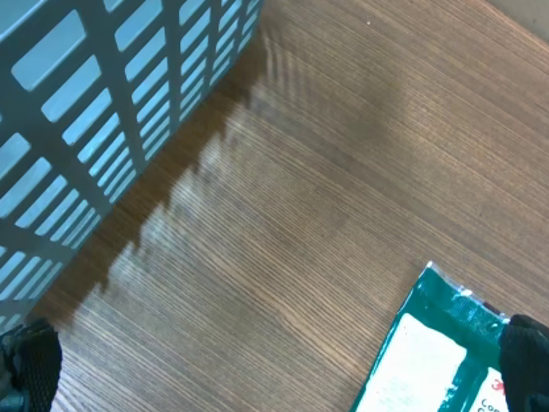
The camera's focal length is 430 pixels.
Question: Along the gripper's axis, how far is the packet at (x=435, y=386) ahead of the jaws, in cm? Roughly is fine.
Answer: 15 cm.

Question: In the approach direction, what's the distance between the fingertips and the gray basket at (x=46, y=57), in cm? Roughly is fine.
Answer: 6 cm.

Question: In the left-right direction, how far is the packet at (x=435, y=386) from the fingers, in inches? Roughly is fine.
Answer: 4 in to the right.

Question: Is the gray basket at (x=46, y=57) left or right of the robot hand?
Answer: Left.

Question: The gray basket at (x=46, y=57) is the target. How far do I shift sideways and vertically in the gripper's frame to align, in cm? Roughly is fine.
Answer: 7 cm to the left, 5 cm up.

